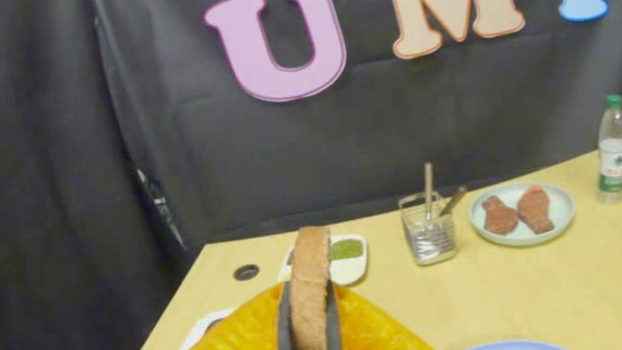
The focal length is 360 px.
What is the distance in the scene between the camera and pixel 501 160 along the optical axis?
0.850 meters

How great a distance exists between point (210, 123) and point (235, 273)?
1.364ft

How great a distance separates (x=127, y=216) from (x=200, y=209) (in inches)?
8.05

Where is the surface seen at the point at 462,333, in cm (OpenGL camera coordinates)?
(19.8, -24.6, -40.4)

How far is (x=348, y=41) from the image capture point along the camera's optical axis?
764mm

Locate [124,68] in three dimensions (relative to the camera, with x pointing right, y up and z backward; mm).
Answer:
(-478, 303, -787)

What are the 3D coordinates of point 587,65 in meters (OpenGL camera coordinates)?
(0.757, 0.322, -0.715)

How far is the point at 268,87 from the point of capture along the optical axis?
2.675ft

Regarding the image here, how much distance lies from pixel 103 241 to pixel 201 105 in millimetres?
454

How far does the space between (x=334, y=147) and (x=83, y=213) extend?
0.629m

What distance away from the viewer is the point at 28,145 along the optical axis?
593mm

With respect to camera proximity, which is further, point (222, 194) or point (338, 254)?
point (222, 194)

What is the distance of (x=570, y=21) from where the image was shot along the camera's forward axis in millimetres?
683

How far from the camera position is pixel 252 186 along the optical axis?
0.913m

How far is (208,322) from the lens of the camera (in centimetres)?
57.0

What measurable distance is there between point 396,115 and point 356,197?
26.1 cm

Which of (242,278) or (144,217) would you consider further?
(144,217)

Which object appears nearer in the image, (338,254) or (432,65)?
(338,254)

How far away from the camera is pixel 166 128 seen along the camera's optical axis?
0.856 m

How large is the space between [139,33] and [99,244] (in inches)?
24.08

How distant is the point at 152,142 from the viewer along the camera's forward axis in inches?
33.22
